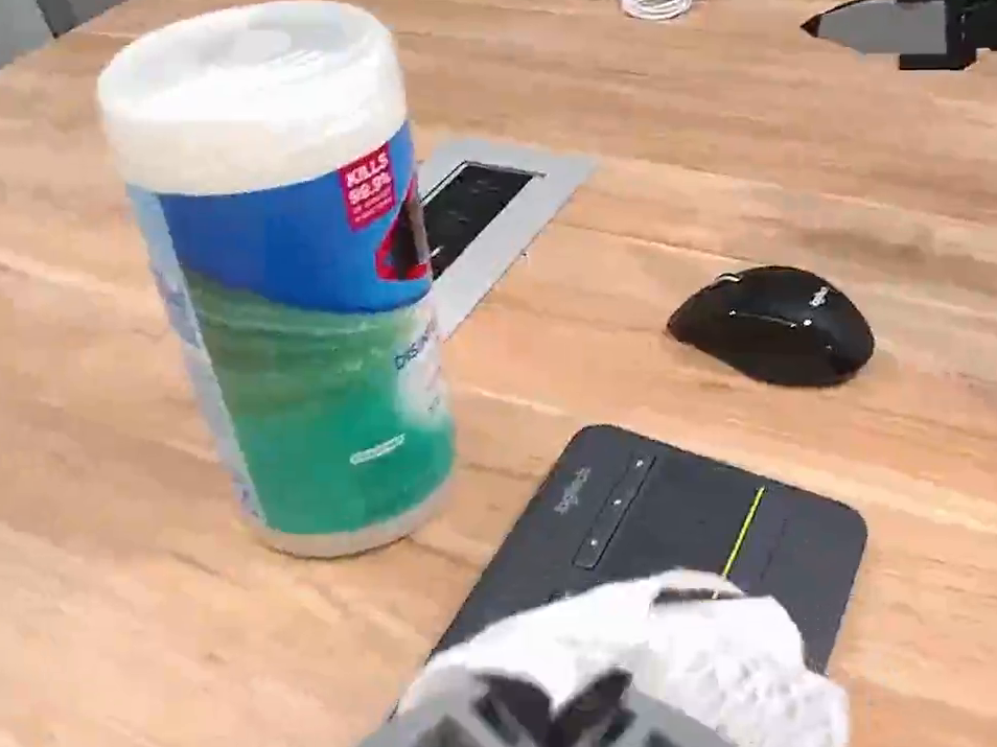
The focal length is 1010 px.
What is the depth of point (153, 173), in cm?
32.8
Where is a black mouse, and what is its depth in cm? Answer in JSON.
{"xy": [774, 324], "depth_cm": 51.2}
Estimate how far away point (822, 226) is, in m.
0.642
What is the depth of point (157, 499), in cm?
48.2
